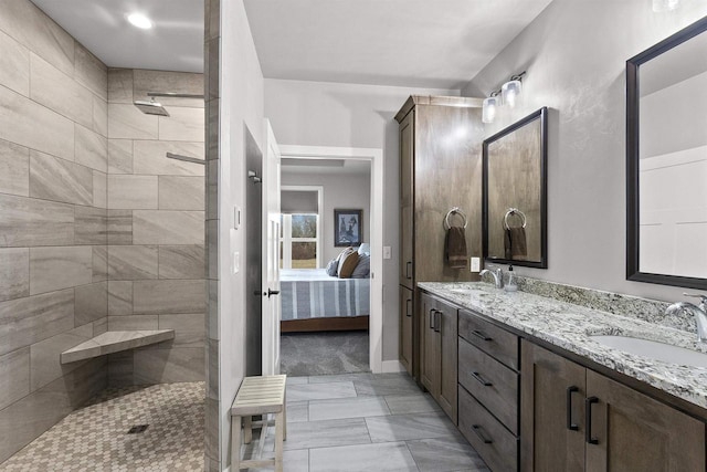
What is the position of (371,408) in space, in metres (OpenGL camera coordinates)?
(0.13, -1.24, -2.57)

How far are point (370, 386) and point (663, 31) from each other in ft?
9.23

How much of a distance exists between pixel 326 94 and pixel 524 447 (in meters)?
2.97

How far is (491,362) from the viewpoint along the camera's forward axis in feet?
5.61

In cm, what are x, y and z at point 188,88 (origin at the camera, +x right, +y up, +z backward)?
(-124, 110, -266)

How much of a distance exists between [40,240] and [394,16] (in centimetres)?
252

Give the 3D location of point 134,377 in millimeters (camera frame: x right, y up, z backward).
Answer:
(-1666, -1074, -2707)

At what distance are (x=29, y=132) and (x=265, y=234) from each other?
1.37 m

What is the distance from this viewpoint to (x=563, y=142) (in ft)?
6.77

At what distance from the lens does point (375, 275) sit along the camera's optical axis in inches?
129

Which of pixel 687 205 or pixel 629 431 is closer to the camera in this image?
pixel 629 431

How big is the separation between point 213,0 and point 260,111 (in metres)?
1.29

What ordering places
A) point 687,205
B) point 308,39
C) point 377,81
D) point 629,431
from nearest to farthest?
1. point 629,431
2. point 687,205
3. point 308,39
4. point 377,81

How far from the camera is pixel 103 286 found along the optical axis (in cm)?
255

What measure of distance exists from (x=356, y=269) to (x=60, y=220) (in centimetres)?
308

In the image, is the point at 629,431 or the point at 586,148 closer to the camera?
the point at 629,431

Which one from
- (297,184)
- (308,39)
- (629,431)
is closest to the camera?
(629,431)

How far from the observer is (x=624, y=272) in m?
1.65

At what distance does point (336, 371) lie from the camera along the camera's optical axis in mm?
3252

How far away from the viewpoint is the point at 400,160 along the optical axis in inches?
130

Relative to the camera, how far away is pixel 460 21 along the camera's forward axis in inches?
92.2

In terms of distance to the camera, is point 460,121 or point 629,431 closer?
point 629,431

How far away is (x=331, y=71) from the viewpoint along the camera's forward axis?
304cm
